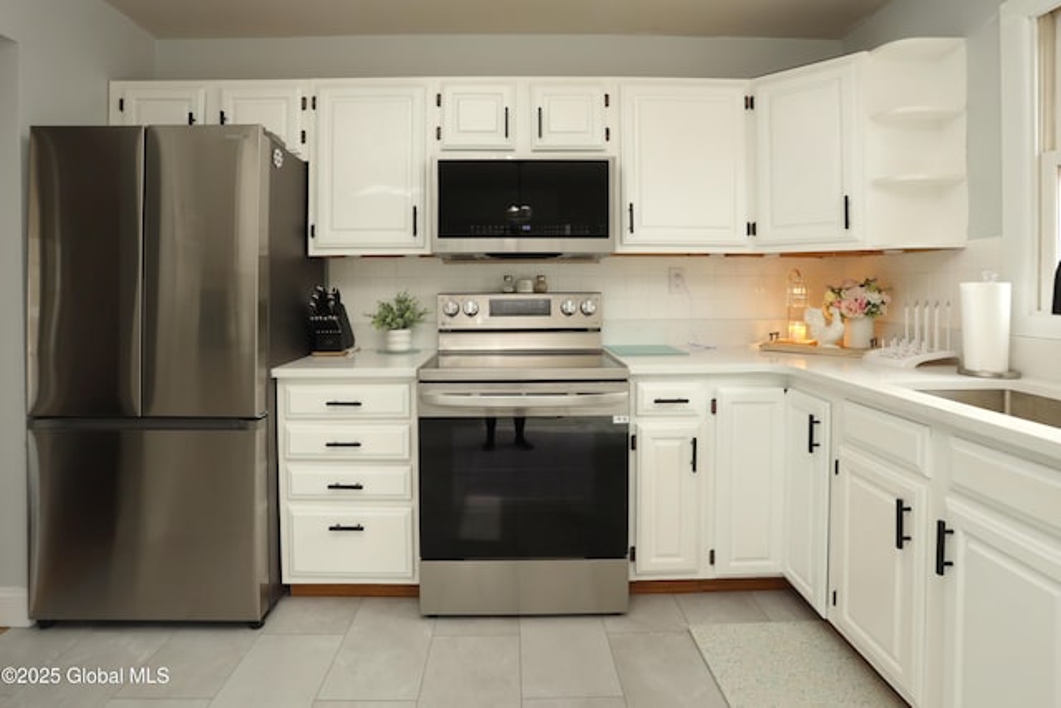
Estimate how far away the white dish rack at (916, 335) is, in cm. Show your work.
Edge pixels: (866, 353), (956, 352)
True size ≈ 34.3 cm
Size in pixels = √((956 - 866)² + (353 - 352)²) = 90 px
Focal length ≈ 690 px
Depth = focal length · true size / size in pixels = 690 · 34.3 / 90 = 263.0 cm
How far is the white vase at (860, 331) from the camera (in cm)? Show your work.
Edge pixels: (864, 316), (864, 350)
True size ≈ 14.4 cm
Size in pixels = 350 - 316 = 34 px
Depth = focal length · true size / size in pixels = 690 · 14.4 / 34 = 292.2 cm
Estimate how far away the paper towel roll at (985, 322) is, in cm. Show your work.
Edge pixels: (985, 281), (985, 376)
True size ≈ 30.5 cm
Size in pixels = 376 - 281 = 95 px
Depth = focal length · true size / size in pixels = 690 · 30.5 / 95 = 221.5 cm
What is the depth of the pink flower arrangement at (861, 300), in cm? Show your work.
Edge pixels: (824, 298), (890, 298)
True size ≈ 28.0 cm
Size in pixels = 890 - 824 = 66 px
Depth = focal length · true size / size in pixels = 690 · 28.0 / 66 = 292.7 cm
